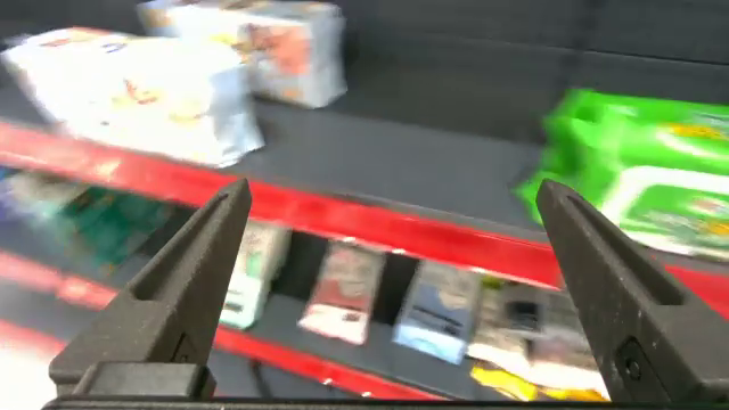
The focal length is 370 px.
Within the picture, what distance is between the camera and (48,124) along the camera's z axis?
475 millimetres

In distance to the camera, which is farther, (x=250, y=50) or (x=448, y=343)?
(x=448, y=343)

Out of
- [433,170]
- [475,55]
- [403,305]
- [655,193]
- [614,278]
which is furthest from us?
[403,305]

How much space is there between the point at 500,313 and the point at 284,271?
1.433ft

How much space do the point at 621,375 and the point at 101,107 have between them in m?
0.45

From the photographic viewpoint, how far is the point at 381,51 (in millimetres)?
572

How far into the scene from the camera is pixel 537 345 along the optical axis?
2.106ft

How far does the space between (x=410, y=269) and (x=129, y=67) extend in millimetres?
617

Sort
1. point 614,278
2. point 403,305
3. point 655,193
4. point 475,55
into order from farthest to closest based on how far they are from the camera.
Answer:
point 403,305 → point 475,55 → point 655,193 → point 614,278

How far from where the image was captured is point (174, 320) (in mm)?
77

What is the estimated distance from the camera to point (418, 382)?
641 millimetres

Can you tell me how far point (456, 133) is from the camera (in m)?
0.44

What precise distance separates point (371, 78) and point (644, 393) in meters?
0.51

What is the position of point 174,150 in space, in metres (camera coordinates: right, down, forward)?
(-0.194, -0.056, 0.382)

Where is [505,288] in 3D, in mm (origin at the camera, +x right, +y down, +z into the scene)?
(262, 155, 707)

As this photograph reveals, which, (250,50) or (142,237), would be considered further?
(142,237)

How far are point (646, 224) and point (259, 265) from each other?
612 millimetres

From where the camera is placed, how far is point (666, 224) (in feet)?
0.91

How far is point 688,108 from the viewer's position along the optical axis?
27.6 centimetres

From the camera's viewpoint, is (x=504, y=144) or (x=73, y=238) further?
(x=73, y=238)

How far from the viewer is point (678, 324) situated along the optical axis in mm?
73

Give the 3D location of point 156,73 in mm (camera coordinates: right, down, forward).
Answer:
(-184, -117, 330)

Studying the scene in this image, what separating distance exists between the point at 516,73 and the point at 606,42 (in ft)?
0.37
